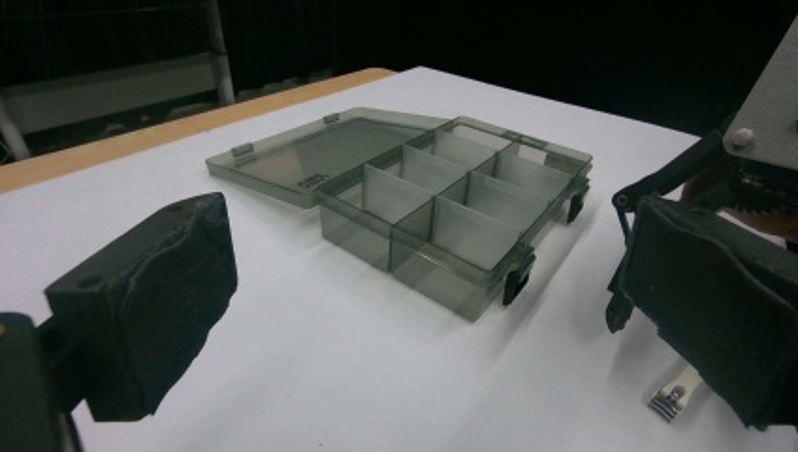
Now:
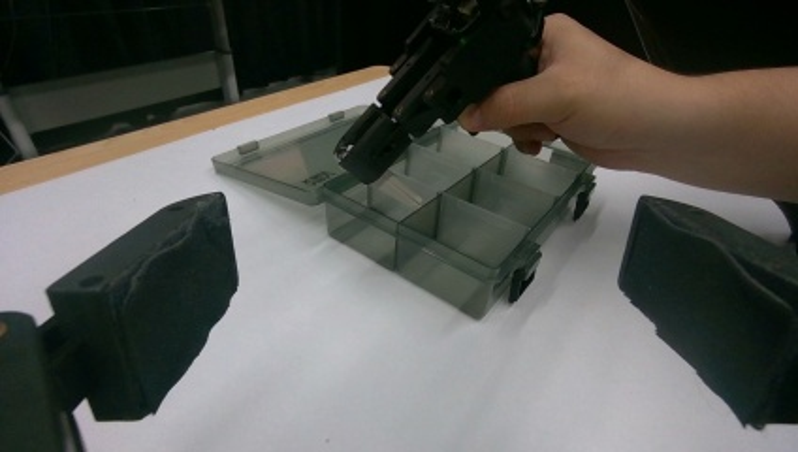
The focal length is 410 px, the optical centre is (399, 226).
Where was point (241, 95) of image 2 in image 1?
[237, 96]
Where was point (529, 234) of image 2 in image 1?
[523, 237]
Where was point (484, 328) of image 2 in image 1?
[479, 331]
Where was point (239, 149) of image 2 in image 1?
[234, 151]
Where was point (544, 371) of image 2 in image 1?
[538, 374]
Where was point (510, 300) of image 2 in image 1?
[505, 302]
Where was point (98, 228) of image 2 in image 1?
[90, 231]
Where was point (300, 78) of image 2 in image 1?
[295, 79]
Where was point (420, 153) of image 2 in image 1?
[415, 155]
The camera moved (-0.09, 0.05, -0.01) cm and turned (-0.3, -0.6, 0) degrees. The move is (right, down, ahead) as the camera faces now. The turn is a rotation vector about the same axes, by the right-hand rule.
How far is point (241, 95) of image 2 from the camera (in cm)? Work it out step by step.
Same point in image 1: (237, 96)
Lens distortion: small
Corrected for the turn = (237, 96) rotated by (0.3, 0.6, 0) degrees = (242, 94)
Parallax in x = 242 - 241 = 1 px, too small to triangulate
Depth ≈ 215.9 cm
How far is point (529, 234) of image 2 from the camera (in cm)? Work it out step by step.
Same point in image 1: (523, 237)
Lens distortion: small
Corrected for the turn = (523, 237) rotated by (0.3, 0.6, 0) degrees = (528, 235)
Parallax in x = 528 - 529 = -1 px, too small to triangulate
Depth ≈ 23.9 cm
